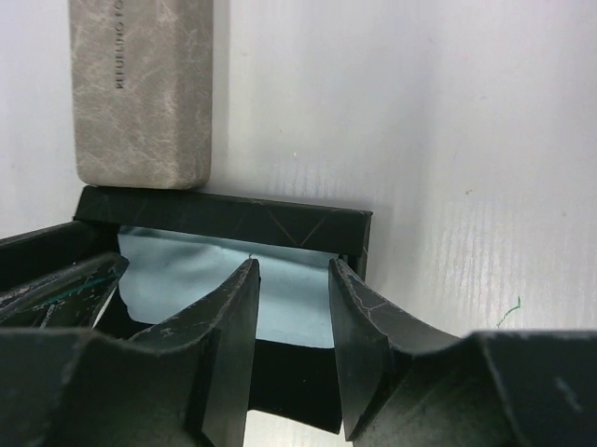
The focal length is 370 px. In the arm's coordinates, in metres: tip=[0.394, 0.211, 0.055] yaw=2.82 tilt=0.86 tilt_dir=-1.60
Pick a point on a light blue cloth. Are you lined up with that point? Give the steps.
Light blue cloth: at (177, 267)
Where the gripper would land if lowered vertically: (314, 254)
Error right in the image ~ -0.080 m
Error up in the image ~ -0.012 m
Image right, in the arm's axes = (cos(yaw), sin(yaw)) = (cos(2.82), sin(2.82)) = (-0.949, 0.316)
Image up, in the arm's axes = (-sin(yaw), cos(yaw)) = (-0.316, -0.949)
Move = error right * image right + error up * image up = -0.080 * (-0.949, 0.316) + (-0.012) * (-0.316, -0.949) = (0.080, -0.014) m
Goal = tip + move = (0.394, 0.211) + (0.080, -0.014) = (0.474, 0.197) m
Length of the move = sqrt(0.080**2 + (-0.014)**2) = 0.081 m
Lined up (within 0.02 m)? 0.081 >= 0.02, so no
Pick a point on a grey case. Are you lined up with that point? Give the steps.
Grey case: at (142, 53)
Where the gripper would land if lowered vertically: (314, 254)
Error right in the image ~ -0.080 m
Error up in the image ~ 0.097 m
Image right, in the arm's axes = (cos(yaw), sin(yaw)) = (cos(2.82), sin(2.82)) = (-0.949, 0.316)
Image up, in the arm's axes = (-sin(yaw), cos(yaw)) = (-0.316, -0.949)
Move = error right * image right + error up * image up = -0.080 * (-0.949, 0.316) + 0.097 * (-0.316, -0.949) = (0.045, -0.117) m
Goal = tip + move = (0.394, 0.211) + (0.045, -0.117) = (0.439, 0.094) m
Length of the move = sqrt(0.045**2 + (-0.117)**2) = 0.125 m
Lined up (within 0.02 m)? 0.125 >= 0.02, so no
